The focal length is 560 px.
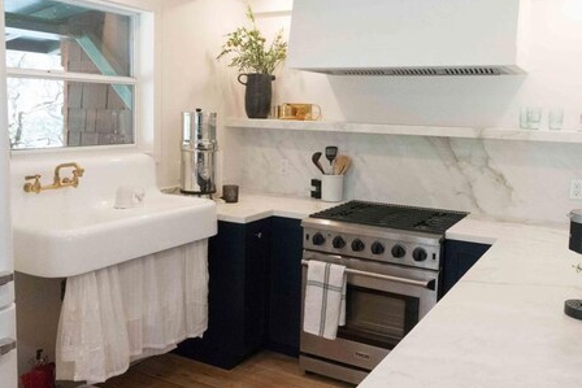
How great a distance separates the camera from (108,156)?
3033mm

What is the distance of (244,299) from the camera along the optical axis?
3.09 metres

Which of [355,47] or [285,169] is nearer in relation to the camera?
[355,47]

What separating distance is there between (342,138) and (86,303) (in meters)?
1.86

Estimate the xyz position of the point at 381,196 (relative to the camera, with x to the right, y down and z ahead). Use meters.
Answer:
(0.56, 0.01, 3.44)

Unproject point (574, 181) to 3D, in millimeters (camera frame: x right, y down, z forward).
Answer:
(1484, -68, 2893)

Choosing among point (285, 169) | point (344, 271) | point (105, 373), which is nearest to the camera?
point (105, 373)

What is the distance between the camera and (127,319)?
257cm

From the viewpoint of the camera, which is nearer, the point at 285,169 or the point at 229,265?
the point at 229,265

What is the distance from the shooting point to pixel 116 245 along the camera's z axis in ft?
7.76

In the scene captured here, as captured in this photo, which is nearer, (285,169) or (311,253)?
(311,253)

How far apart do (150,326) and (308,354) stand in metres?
0.90

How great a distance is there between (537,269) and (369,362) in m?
1.13

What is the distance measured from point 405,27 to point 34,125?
1911 mm

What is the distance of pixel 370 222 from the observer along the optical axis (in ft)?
9.60

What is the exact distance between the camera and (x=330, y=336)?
2932 mm

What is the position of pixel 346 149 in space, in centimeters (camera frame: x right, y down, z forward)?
(35, -28, 353)

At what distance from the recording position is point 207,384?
303 centimetres

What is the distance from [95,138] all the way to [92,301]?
1.07 metres

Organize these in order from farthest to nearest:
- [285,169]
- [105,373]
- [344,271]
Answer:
[285,169] > [344,271] > [105,373]

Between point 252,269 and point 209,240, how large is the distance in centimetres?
29

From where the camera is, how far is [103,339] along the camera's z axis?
94.4 inches

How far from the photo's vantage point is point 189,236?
2748mm
